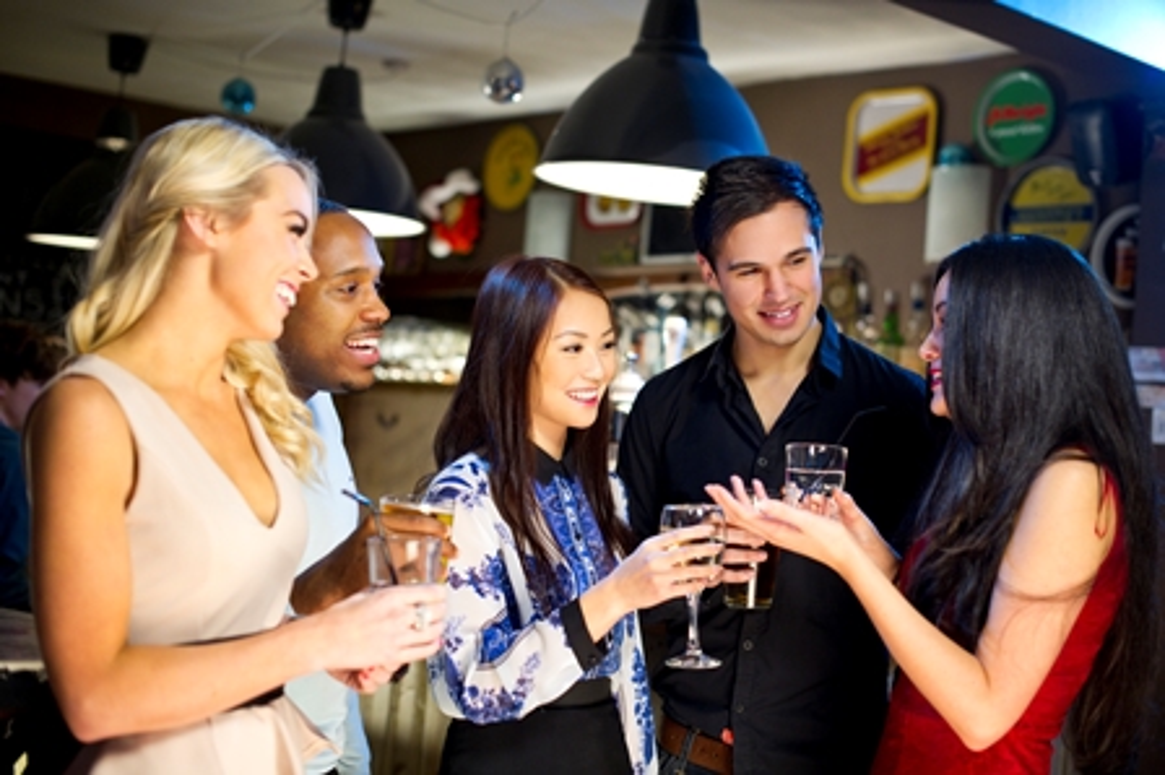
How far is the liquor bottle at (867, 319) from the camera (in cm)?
700.6
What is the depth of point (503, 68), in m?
5.91
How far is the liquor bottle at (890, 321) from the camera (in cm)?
684.4
